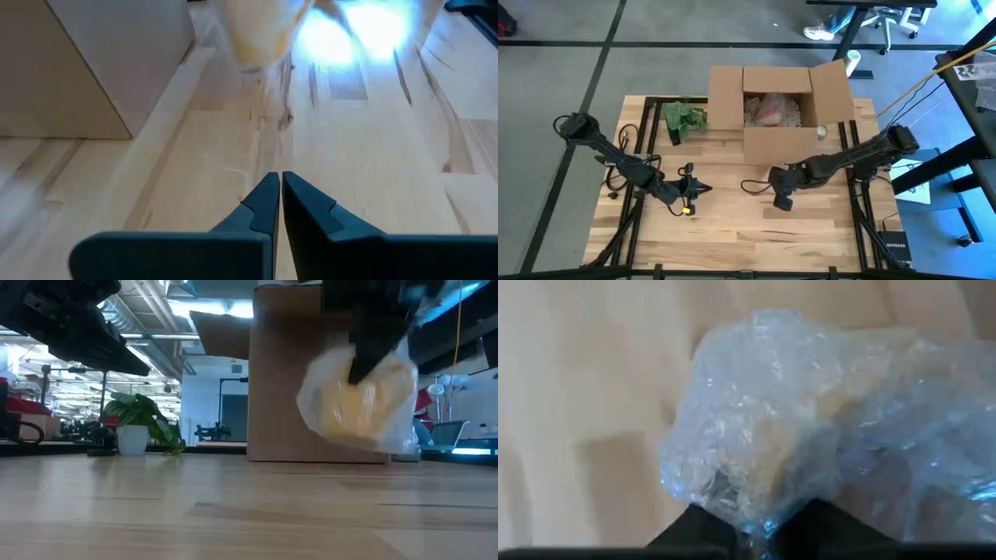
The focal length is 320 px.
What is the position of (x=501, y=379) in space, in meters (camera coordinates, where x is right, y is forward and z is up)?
(-0.170, 0.210, 0.028)

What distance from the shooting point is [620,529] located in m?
0.202

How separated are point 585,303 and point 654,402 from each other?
0.086 metres

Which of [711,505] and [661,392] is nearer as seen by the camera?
[711,505]

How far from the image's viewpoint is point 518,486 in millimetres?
203

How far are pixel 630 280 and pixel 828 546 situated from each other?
8.75 inches

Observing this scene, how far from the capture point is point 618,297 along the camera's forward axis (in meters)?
0.217

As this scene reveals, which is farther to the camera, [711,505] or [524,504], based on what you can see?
[524,504]

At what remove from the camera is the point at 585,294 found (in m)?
0.217

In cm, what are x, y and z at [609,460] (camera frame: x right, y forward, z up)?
(-9.1, 20.6, -2.7)

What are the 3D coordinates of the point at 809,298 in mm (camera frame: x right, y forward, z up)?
(41, 220, 81)

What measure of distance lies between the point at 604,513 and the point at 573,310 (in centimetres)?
14.1

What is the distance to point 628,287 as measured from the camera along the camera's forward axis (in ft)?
0.716

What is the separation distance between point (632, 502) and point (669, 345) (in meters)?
0.107

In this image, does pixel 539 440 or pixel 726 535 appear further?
pixel 539 440

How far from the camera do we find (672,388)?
21.2cm

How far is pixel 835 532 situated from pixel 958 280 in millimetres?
232

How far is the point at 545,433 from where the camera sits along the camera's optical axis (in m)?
0.207

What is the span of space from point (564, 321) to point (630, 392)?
0.228 ft

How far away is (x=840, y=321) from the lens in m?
0.219

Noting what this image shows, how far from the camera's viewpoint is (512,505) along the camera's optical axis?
0.661 feet
